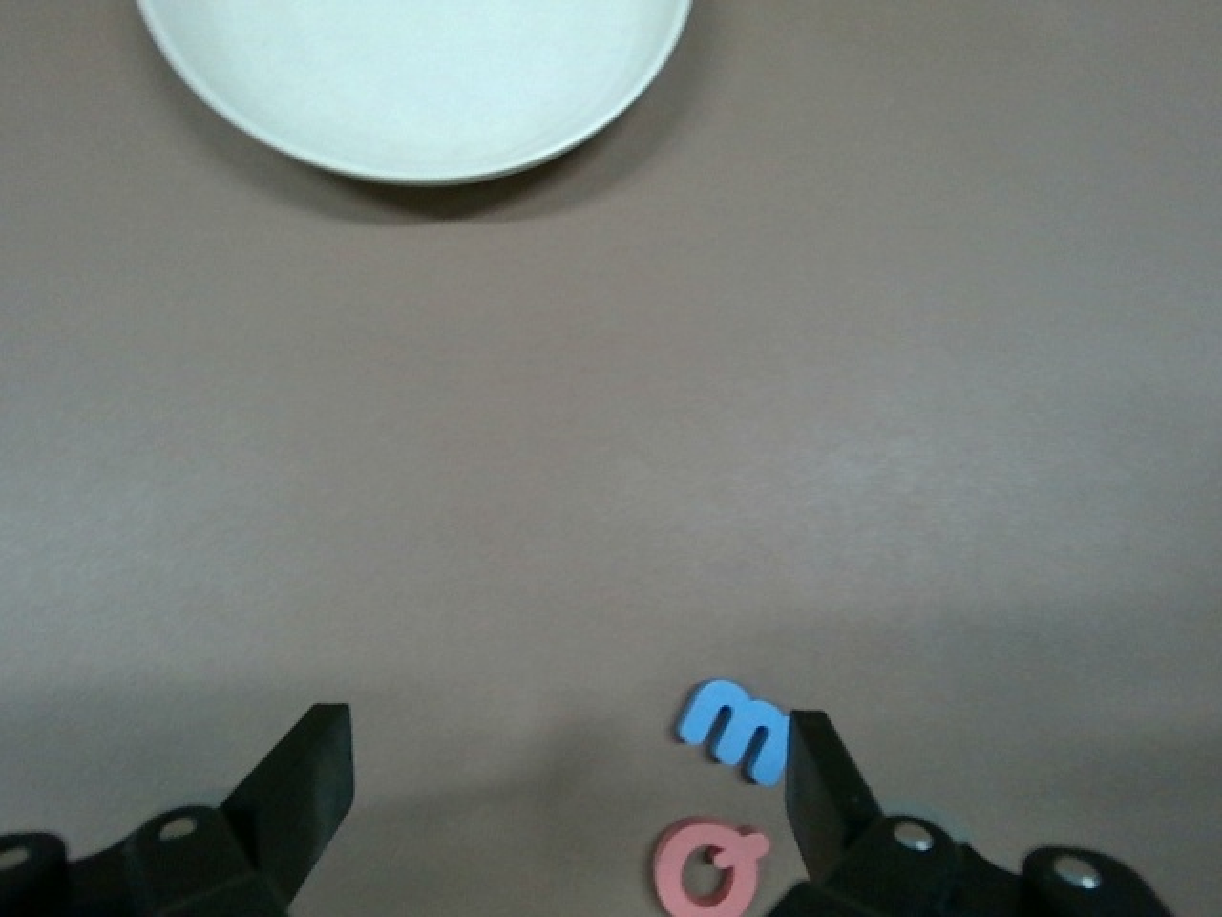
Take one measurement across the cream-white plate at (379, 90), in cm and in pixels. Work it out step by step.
Actual size ≈ 14.9 cm
Edges: (195, 92), (640, 92)
Size in pixels = 640 - 195 = 445 px
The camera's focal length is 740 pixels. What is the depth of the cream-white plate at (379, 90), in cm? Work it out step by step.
Depth = focal length * actual size / size in pixels = 740 * 14.9 / 445 = 24.8 cm
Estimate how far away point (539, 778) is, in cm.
24.1
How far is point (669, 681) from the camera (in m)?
0.250
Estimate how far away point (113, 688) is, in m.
0.233
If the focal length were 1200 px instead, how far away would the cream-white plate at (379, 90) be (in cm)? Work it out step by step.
Depth = focal length * actual size / size in pixels = 1200 * 14.9 / 445 = 40.2 cm
